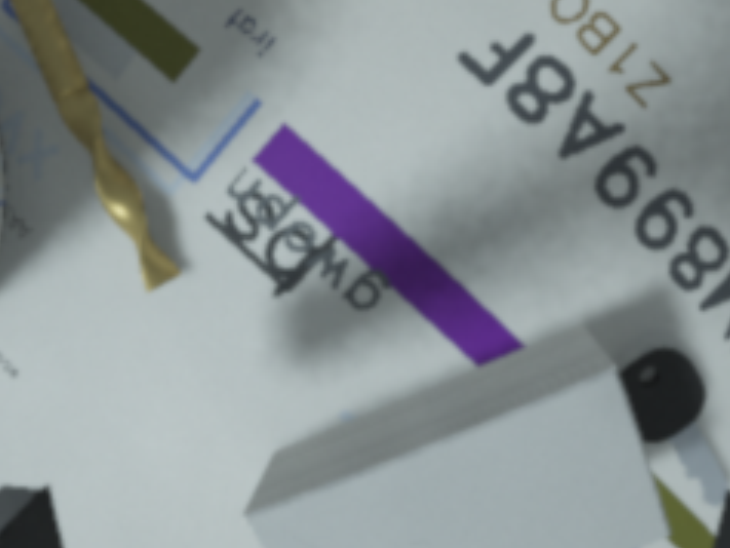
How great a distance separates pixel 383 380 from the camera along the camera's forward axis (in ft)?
0.431

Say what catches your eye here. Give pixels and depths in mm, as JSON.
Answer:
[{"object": "key", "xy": [676, 414], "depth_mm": 124}, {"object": "block", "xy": [460, 494], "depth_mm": 105}]

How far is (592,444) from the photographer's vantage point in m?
0.101

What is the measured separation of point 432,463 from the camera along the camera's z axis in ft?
0.342

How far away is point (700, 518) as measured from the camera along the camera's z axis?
13.1 centimetres

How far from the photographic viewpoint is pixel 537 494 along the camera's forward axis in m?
0.104

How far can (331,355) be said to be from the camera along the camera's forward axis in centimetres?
13.1
